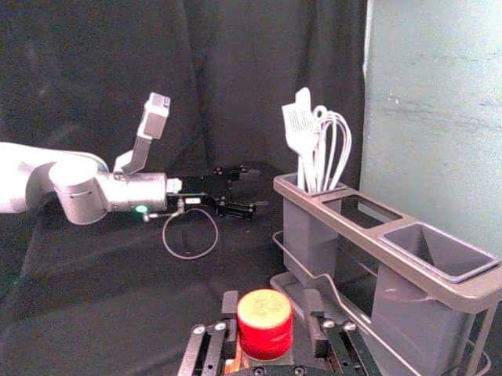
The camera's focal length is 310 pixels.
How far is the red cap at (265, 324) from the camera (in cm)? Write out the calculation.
Real span ≈ 3.5 cm
Edge pixels: (265, 289), (265, 359)
Span in pixels = 359 − 289 = 70 px
Distance = focal length × real span / span in pixels = 310 × 3.5 / 70 = 15.5 cm
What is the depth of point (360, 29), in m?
0.855
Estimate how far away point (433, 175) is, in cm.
80.1
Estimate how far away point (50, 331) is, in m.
0.367
